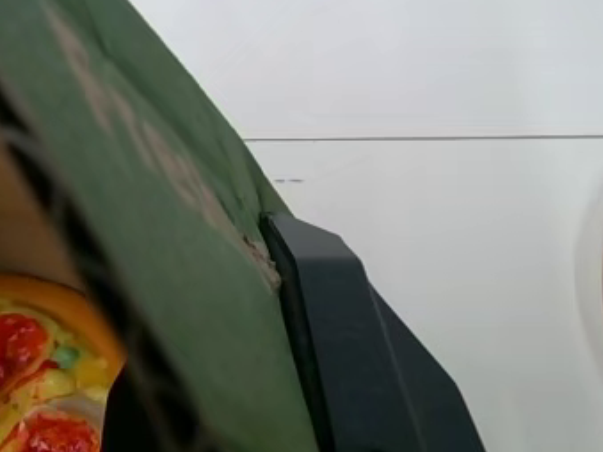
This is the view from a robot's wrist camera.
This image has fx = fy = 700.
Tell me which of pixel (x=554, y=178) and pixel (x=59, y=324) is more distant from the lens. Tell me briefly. Pixel (x=554, y=178), I'd say.
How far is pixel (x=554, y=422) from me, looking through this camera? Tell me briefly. The camera is 9.6 inches from pixel (x=554, y=422).
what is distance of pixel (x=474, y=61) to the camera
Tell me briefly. It's 13.7 inches away.
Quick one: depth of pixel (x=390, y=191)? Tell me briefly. 12.0 inches from the camera.
